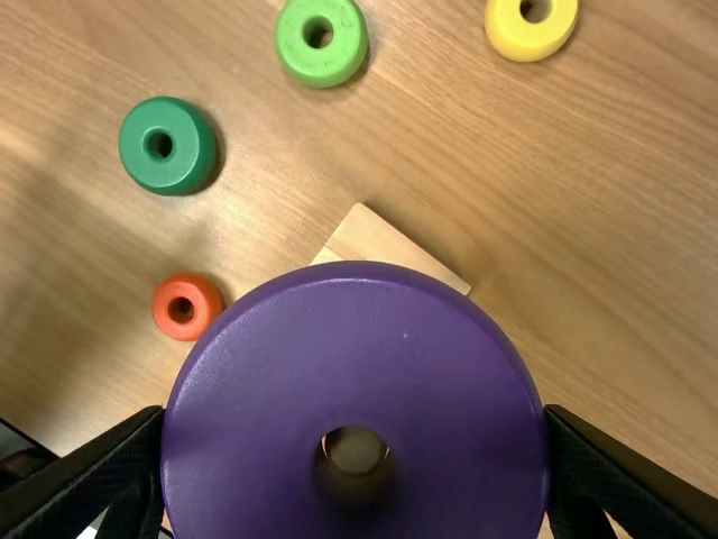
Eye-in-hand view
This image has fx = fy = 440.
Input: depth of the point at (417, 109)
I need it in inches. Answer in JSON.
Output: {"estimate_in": 10.3}
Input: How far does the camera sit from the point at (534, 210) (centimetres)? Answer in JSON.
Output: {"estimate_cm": 26.3}
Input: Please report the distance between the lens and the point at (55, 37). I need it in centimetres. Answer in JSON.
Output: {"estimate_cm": 27.2}
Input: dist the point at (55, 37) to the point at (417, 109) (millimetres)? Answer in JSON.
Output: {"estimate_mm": 232}
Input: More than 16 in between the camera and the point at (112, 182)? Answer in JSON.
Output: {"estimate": false}
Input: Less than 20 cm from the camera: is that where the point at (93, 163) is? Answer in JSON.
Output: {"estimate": false}
